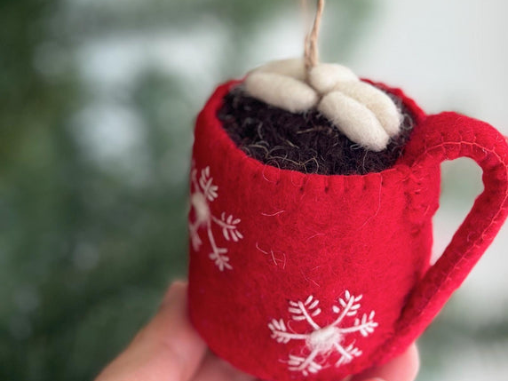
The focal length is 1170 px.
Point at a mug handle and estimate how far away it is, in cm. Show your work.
Pixel: (476, 224)
Edges: (400, 353), (481, 121)
Apparent size = √((481 - 400)² + (353 - 121)²) = 246 px
True size ≈ 6.4 cm
Distance from the camera = focal length × true size / apparent size = 1170 × 6.4 / 246 = 30.4 cm
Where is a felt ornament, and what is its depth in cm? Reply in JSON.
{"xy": [326, 207], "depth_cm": 29.8}
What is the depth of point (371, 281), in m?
0.312
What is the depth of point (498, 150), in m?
0.300
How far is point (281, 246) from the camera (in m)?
0.304
